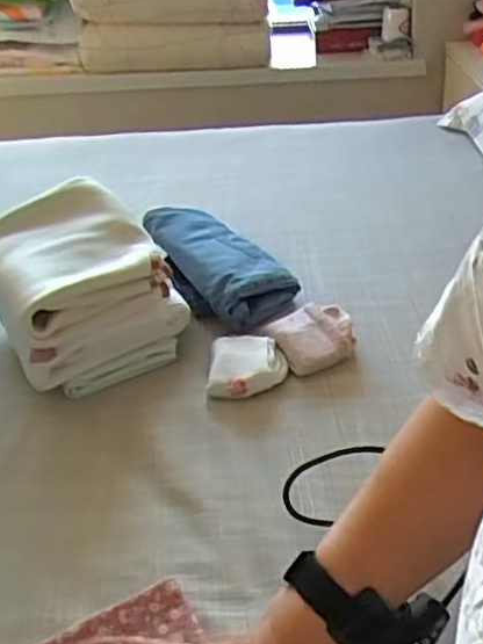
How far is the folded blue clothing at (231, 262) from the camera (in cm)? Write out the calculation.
Endpoints: (145, 213), (289, 308)
Actual span ≈ 20.5 cm
Apparent span = √((289 - 145)² + (308 - 213)²) = 173 px
Focal length ≈ 710 px
Depth = focal length · actual span / apparent span = 710 · 20.5 / 173 = 84.1 cm
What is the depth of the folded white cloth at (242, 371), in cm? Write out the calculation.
Endpoints: (209, 369), (288, 369)
Actual span ≈ 8.0 cm
Apparent span = 288 - 209 = 79 px
Depth = focal length · actual span / apparent span = 710 · 8.0 / 79 = 71.9 cm
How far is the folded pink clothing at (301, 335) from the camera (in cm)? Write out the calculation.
Endpoints: (283, 355), (351, 318)
Actual span ≈ 8.1 cm
Apparent span = √((351 - 283)² + (355 - 318)²) = 77 px
Depth = focal length · actual span / apparent span = 710 · 8.1 / 77 = 74.7 cm
